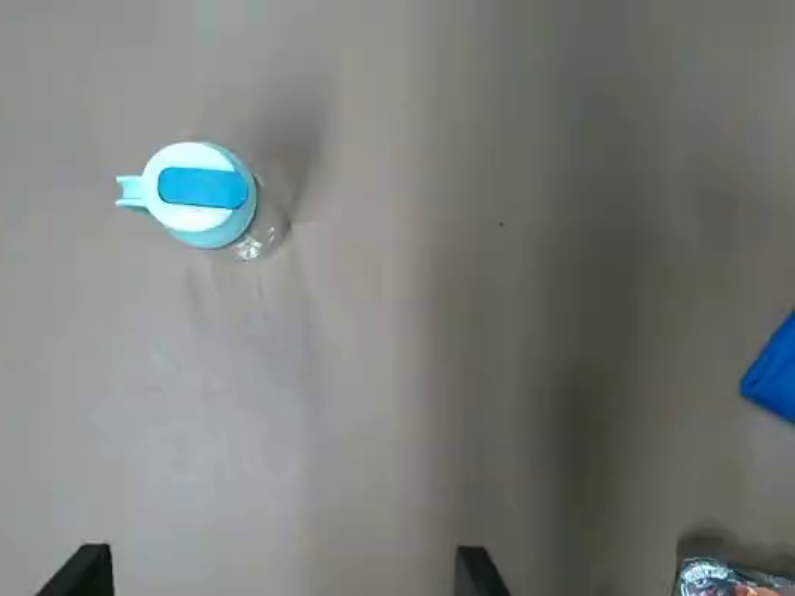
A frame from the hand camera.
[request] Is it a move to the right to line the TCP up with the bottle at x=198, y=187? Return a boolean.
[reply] false
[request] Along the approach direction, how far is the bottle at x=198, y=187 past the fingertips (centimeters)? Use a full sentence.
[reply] The approach depth from the fingertips to the bottle at x=198, y=187 is about 20.8 cm.
